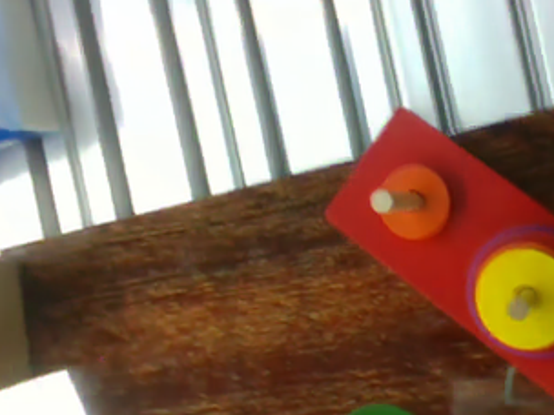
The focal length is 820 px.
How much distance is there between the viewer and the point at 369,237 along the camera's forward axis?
0.34 m

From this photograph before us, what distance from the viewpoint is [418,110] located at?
1.136 ft

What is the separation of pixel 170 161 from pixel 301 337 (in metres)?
0.10

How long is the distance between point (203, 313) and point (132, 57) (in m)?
0.12

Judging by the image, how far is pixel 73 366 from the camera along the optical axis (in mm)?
405

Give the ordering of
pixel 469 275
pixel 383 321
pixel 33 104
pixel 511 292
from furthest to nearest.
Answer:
pixel 33 104 > pixel 383 321 > pixel 469 275 > pixel 511 292

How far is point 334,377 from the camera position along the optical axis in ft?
1.18

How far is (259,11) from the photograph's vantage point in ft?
1.22

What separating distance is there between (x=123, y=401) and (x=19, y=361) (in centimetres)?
5.3

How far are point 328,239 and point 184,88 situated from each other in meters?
0.10

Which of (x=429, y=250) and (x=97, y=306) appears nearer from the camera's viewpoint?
(x=429, y=250)

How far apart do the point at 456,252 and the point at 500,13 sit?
10.1cm

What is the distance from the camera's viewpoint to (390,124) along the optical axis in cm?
33.6

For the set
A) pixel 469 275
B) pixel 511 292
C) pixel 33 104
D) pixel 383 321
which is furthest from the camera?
pixel 33 104

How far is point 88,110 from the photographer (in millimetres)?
404

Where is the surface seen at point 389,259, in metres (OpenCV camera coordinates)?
(0.046, 0.022, 0.339)

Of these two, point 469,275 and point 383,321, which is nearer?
point 469,275

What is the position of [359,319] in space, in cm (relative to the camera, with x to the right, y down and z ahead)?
(3.6, 4.9, 35.4)

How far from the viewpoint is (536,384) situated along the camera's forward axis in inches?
12.89

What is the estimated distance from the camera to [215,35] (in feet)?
1.25

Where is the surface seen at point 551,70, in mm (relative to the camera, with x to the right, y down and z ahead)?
(111, -56, 325)

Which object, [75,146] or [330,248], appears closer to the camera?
[330,248]

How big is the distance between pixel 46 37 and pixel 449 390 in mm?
250
